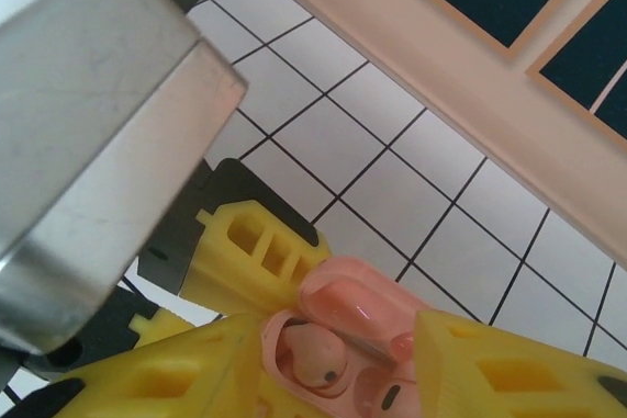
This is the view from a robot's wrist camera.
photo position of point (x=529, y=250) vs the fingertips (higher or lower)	higher
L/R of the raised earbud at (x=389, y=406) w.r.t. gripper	right
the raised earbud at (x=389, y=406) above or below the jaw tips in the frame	below
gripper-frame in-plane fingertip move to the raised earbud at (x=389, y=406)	right 15 millimetres and down 38 millimetres
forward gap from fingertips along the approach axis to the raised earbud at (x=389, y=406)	10 millimetres
